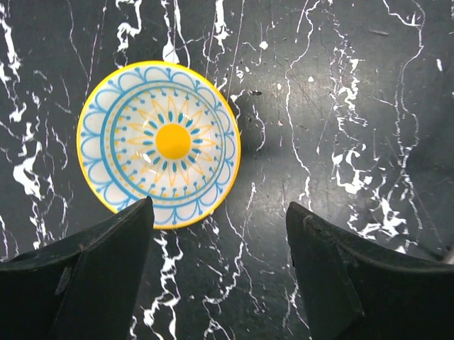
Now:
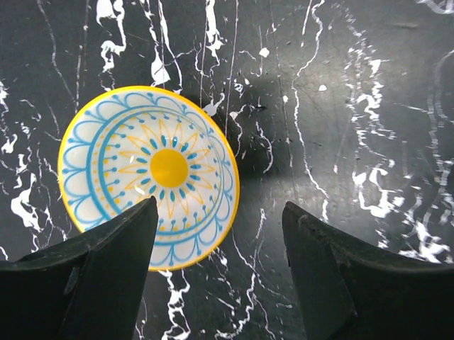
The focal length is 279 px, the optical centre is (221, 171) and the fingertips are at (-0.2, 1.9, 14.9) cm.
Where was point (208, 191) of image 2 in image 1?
[208, 163]
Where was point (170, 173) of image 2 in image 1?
[173, 146]
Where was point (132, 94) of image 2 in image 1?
[152, 68]
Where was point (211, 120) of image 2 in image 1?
[221, 95]
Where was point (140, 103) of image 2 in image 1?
[156, 78]
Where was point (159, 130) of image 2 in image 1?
[168, 106]
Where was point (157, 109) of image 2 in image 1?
[170, 85]
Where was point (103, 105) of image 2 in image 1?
[124, 76]
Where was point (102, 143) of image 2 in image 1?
[116, 113]
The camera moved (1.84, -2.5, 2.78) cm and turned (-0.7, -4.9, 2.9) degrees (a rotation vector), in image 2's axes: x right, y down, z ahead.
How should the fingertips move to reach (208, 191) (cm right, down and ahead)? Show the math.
In image 1: (208, 163)
Lens distortion: small
Corrected for the turn = (208, 163) rotated by (0.7, 4.9, -2.9) degrees = (231, 160)
Shift in y = 160 - 191 = -31 px
Pixels from centre = 160 - 171 = -11 px
Depth = (focal length · move down - pixels from centre · move ahead) / shift = (279 · (-2.5) - (-11) · 2.78) / (-31) = (-697.5 - (-30.58)) / (-31) = -666.92 / (-31) = 21.5 cm
Right of the camera = (x - centre x) · depth / focal length = (208 - 221) · 21.5 / 279 = -1.0 cm
Down from the camera = (y - centre y) · depth / focal length = (191 - 171) · 21.5 / 279 = 1.5 cm
From the fingertips = (right, down, depth) - fingertips = (-1.0, 1.5, 21.5) - (-0.2, 1.9, 14.9) = (-0.8, -0.4, 6.6) cm
If I closed now, would that point be between the fingertips? no
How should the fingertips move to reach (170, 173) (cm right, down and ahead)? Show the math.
In image 1: (173, 146)
Lens distortion: small
Corrected for the turn = (173, 146) rotated by (0.7, 4.9, -2.9) degrees = (196, 145)
Shift in y = 145 - 173 = -28 px
Pixels from centre = 145 - 171 = -26 px
Depth = (focal length · move down - pixels from centre · move ahead) / shift = (279 · (-2.5) - (-26) · 2.78) / (-28) = (-697.5 - (-72.28)) / (-28) = -625.22 / (-28) = 22.3 cm
Right of the camera = (x - centre x) · depth / focal length = (170 - 221) · 22.3 / 279 = -4.1 cm
Down from the camera = (y - centre y) · depth / focal length = (173 - 171) · 22.3 / 279 = 0.2 cm
From the fingertips = (right, down, depth) - fingertips = (-4.1, 0.2, 22.3) - (-0.2, 1.9, 14.9) = (-3.9, -1.7, 7.4) cm
If I closed now, would that point be between the fingertips? no
